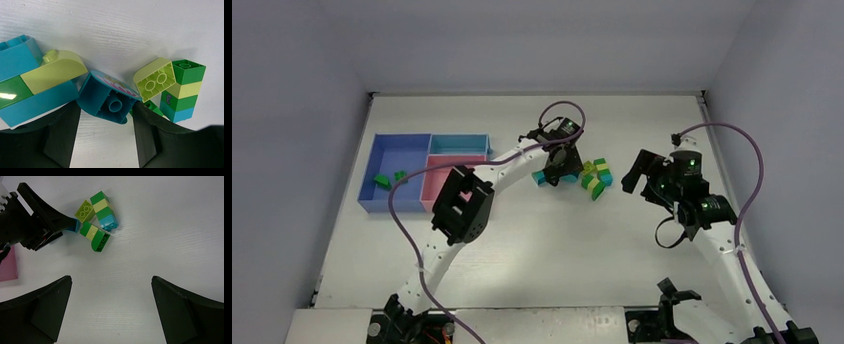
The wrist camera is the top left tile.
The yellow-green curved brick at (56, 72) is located 6.4 cm from the end effector's fingertips.
